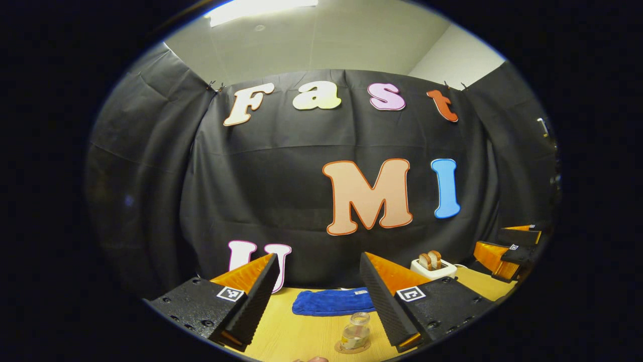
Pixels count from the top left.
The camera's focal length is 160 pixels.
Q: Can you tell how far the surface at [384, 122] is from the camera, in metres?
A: Around 0.636 metres.
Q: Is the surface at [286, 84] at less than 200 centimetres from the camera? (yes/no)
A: Yes.
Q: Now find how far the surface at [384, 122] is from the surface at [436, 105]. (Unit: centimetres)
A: Around 43.5 centimetres.
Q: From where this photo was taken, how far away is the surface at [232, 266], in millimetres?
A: Around 511 millimetres.
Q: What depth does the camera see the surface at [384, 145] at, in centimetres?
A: Around 61.2 centimetres.
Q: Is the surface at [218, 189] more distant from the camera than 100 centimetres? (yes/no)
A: No.
